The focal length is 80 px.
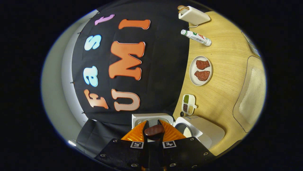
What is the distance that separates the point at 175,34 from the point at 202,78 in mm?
562

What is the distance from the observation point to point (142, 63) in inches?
25.94

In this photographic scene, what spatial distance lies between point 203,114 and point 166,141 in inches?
17.43

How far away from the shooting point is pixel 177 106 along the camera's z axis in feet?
2.57

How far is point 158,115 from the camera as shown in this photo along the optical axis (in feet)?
1.19

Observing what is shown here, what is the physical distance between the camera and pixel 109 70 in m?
0.64

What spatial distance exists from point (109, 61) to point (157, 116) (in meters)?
0.67

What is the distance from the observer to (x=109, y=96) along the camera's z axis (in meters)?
0.76

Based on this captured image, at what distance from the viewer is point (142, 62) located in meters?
0.65

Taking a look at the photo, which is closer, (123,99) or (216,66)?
(216,66)

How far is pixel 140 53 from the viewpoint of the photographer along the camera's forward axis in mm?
617

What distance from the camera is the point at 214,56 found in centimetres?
28.7

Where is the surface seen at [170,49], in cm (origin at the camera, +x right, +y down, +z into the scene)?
(16.4, -40.2, 62.7)

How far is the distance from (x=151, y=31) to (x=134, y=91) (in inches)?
27.85

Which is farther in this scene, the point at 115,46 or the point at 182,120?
the point at 115,46

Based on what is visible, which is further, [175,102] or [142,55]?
[175,102]

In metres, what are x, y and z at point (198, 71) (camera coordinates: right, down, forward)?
(0.311, -0.115, 0.439)
